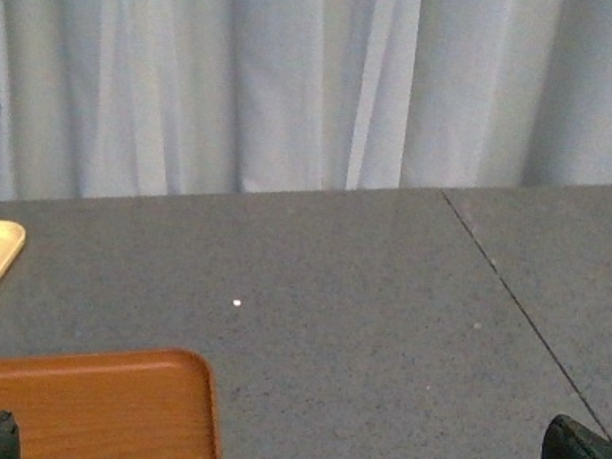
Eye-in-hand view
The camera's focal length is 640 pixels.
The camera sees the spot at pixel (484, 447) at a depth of 0.412 m.
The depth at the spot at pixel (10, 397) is 0.418 m.
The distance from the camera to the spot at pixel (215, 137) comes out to 0.710 m.
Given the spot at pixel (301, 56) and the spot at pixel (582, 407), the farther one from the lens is the spot at pixel (301, 56).
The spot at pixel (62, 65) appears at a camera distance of 0.637 m.
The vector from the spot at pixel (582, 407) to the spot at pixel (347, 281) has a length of 0.213 m.
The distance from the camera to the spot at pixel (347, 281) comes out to 0.578 m.
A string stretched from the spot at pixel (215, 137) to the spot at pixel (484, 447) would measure 0.441 m.
